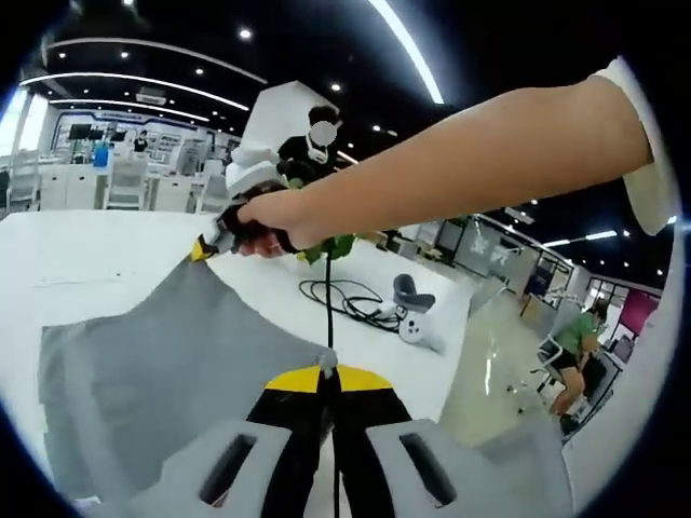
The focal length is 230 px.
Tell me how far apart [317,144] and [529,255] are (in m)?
6.39

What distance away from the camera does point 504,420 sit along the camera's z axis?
1202mm

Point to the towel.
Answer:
(162, 367)

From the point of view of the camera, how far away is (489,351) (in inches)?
95.28

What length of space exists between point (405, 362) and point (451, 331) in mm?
326

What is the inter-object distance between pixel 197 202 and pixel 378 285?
2384 millimetres

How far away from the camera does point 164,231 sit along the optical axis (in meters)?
0.63

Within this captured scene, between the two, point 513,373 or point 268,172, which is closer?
point 268,172

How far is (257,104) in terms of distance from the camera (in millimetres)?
3185

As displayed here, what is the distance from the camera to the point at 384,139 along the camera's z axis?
4.31m

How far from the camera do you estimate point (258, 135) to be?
3.13 metres

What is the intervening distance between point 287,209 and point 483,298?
115.1 centimetres

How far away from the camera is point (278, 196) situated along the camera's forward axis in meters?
0.24

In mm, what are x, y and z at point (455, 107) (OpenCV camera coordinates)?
(1625, -2182, 2333)

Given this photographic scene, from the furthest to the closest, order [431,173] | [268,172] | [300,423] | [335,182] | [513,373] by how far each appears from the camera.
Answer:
[513,373]
[268,172]
[335,182]
[431,173]
[300,423]

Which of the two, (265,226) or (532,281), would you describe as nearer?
(265,226)

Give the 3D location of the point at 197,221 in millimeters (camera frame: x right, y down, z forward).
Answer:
(-620, -185, 858)

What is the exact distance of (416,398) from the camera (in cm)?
33.8
